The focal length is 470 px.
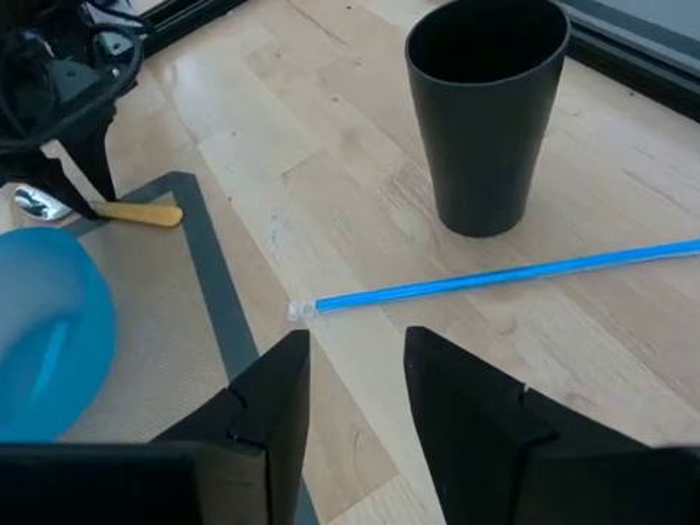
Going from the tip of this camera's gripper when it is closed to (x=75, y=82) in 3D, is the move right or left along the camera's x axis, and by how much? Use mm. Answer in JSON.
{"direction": "left", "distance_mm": 197}

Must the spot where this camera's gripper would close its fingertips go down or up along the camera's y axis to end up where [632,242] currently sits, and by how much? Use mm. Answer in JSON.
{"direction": "up", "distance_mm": 31}

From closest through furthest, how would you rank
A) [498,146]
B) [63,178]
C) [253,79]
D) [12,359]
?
1. [498,146]
2. [12,359]
3. [63,178]
4. [253,79]

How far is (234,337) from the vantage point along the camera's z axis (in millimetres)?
322

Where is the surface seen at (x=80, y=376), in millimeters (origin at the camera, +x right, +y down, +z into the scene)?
(-164, 70, 274)

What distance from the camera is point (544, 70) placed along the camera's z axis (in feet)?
0.711

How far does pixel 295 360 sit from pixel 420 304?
0.230m

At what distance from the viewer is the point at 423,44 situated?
0.848ft

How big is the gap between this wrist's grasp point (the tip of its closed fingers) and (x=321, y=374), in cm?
19.2

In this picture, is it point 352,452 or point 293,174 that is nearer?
point 352,452

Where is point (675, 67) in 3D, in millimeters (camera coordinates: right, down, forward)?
(224, -135, 345)

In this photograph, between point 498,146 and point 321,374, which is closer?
point 498,146

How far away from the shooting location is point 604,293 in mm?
287

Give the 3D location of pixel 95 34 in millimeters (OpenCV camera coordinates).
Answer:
(-301, -270, 533)

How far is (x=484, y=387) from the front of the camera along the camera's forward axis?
76mm

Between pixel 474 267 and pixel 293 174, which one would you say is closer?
pixel 474 267

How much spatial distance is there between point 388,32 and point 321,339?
1.100 feet

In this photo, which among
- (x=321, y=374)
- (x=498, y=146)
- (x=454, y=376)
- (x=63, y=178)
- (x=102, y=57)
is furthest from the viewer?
(x=102, y=57)

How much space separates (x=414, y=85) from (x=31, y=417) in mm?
280

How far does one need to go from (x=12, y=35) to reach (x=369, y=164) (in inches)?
10.86

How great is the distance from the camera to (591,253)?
0.993ft

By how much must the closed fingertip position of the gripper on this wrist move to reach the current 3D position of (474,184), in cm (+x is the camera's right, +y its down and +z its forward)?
(7.0, -6.4, 17.0)

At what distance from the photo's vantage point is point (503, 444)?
0.063m

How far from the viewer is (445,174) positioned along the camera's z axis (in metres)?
0.285

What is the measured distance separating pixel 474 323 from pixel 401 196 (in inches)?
4.54

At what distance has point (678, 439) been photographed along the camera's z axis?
0.240 m

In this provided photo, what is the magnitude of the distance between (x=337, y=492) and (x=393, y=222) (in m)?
0.183
